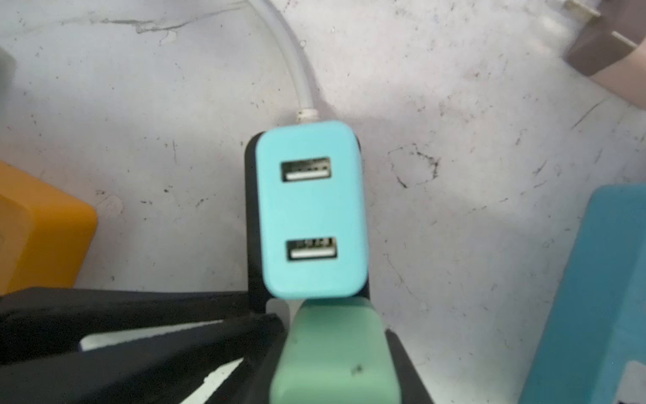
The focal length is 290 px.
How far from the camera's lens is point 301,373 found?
61mm

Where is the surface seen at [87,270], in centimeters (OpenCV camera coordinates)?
(-12.8, 3.4, 16.2)

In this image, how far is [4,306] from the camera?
0.298 ft

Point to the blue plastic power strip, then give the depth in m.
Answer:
(636, 291), 0.100 m

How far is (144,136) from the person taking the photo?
16.0 centimetres

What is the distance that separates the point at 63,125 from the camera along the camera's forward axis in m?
0.167

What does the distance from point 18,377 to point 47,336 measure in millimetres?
33

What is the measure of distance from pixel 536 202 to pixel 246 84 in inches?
6.11

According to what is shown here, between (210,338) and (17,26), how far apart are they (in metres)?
0.218

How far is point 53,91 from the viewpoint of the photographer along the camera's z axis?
0.168 metres

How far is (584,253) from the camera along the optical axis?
0.401 feet

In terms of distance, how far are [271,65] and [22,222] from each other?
132 mm

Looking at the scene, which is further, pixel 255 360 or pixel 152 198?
pixel 152 198

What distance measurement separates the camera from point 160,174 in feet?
0.518

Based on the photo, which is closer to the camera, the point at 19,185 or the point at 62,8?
the point at 19,185

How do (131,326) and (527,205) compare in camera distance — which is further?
(527,205)

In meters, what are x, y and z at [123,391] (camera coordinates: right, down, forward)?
(-0.047, 0.041, 0.072)

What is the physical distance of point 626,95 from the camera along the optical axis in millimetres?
123
